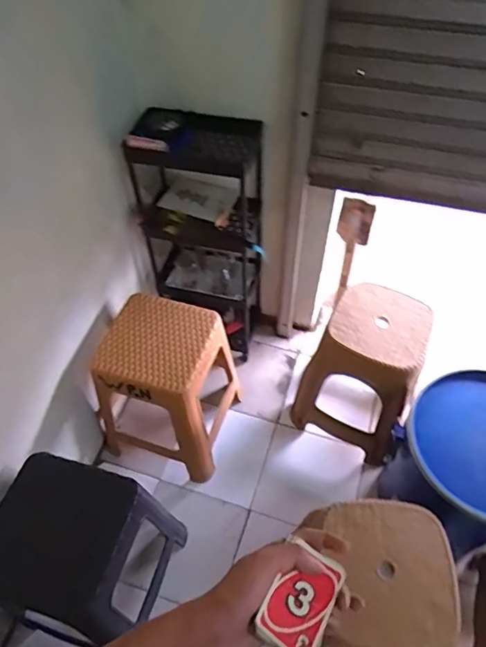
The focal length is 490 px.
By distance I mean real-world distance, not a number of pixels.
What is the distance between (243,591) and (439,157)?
1080 millimetres

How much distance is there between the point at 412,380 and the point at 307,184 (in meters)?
0.585

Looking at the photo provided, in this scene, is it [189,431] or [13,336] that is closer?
[13,336]

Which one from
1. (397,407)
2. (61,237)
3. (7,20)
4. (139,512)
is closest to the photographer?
(7,20)

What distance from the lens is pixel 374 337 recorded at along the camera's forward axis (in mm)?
1313

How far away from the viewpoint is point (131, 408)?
164.9cm

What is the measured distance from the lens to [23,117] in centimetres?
89.1

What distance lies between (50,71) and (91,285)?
560mm

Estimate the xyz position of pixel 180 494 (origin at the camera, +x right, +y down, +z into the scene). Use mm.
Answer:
(-192, 526, 1504)

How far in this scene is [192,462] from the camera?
4.729ft

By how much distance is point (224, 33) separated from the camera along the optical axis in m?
1.290

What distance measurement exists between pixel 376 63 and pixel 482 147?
1.012 feet

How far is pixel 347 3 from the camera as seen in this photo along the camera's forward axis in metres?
0.941

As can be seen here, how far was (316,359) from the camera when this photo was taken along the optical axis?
144.2 centimetres

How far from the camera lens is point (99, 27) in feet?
3.187

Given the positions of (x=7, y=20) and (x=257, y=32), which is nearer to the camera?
(x=7, y=20)

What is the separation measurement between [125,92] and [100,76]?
10.2cm

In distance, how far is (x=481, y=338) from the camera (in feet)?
5.996

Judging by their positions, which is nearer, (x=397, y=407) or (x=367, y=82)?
(x=367, y=82)

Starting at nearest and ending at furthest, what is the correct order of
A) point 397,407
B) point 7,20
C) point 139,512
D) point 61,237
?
1. point 7,20
2. point 139,512
3. point 61,237
4. point 397,407

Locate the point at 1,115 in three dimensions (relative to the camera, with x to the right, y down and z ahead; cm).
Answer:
(-40.9, -35.3, 82.8)

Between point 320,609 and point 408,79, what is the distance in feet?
3.402

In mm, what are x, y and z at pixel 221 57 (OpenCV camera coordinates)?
(-59, -723, 1327)
